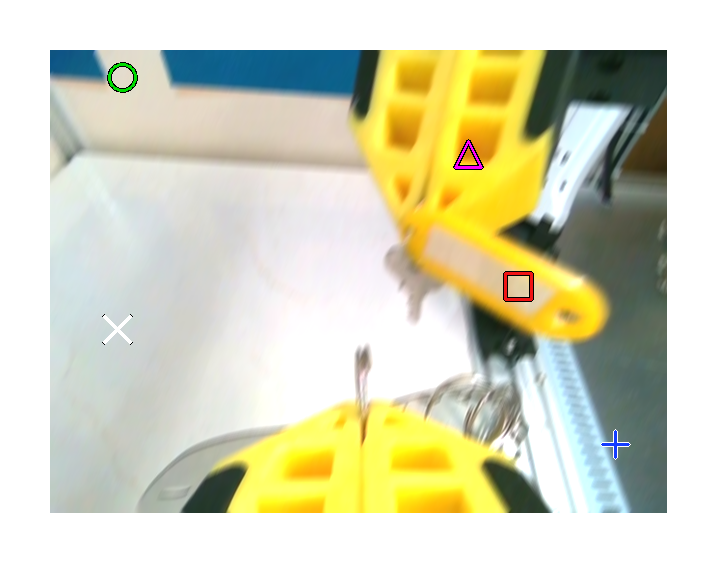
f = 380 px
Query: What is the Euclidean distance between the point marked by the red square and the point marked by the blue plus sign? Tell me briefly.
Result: Around 444 millimetres, point to point.
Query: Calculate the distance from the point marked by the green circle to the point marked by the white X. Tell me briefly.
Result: Estimated: 459 millimetres.
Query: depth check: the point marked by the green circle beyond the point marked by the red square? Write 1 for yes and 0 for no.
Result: 1
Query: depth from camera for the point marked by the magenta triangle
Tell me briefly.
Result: Close to 95 millimetres.
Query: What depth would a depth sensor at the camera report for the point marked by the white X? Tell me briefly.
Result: Depth: 475 millimetres.
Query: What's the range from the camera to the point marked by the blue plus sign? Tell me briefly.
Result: Estimated at 406 millimetres.
